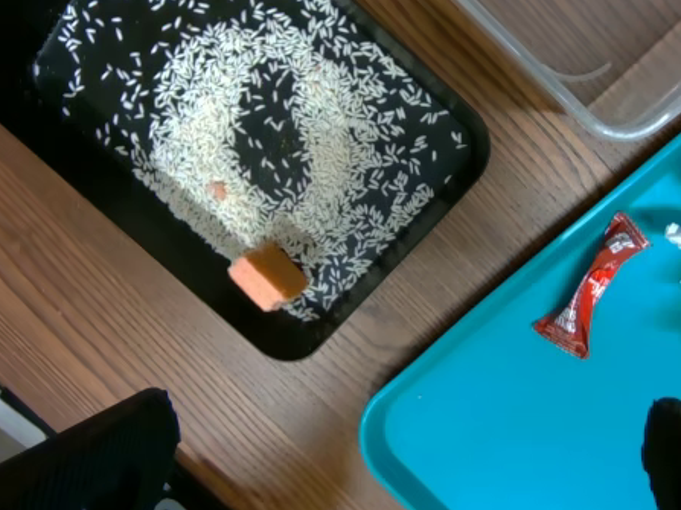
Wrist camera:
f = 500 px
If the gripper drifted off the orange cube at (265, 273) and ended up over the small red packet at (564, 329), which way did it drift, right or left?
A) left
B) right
B)
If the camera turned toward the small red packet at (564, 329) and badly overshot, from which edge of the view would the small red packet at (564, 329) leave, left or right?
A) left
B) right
A)
